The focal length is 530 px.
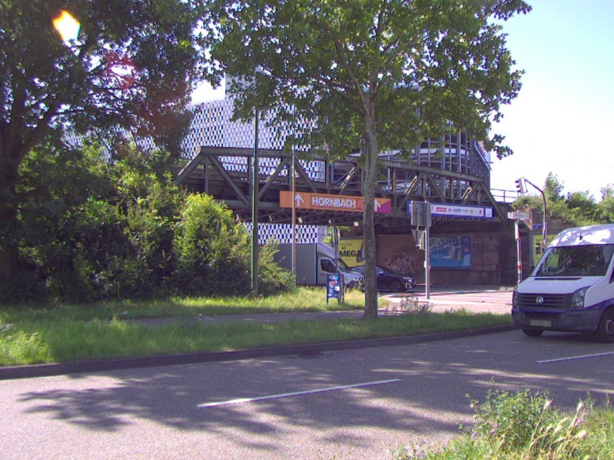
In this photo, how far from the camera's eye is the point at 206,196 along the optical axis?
31.8 m

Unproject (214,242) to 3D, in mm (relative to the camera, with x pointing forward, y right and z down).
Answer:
(22539, -3953, 529)

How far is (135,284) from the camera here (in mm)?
20188

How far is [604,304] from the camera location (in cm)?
1178

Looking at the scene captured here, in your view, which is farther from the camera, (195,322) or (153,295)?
(153,295)

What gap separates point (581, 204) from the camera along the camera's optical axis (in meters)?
45.8

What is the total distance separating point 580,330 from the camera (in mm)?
12918

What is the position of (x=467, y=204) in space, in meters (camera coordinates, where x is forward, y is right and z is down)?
(42.79, 12.54, -1.89)

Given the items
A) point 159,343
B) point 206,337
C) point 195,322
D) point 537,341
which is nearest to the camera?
point 159,343

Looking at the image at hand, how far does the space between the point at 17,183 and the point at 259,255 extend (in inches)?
429

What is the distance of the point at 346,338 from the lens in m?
10.8

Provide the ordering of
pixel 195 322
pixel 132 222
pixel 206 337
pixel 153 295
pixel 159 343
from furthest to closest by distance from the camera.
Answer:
pixel 132 222, pixel 153 295, pixel 195 322, pixel 206 337, pixel 159 343

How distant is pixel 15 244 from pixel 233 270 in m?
8.54

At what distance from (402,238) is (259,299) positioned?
29999 mm

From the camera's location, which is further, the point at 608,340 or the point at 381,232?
the point at 381,232

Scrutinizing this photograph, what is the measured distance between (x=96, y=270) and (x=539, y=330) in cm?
1526

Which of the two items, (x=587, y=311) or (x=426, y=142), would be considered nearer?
(x=587, y=311)

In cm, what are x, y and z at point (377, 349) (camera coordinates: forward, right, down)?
(1014, 133, 219)

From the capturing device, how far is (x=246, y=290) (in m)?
21.6

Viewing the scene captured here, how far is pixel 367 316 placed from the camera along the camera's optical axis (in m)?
13.3

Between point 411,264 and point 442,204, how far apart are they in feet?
25.9

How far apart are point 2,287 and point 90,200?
5.34m

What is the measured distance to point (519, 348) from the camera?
10.2 meters
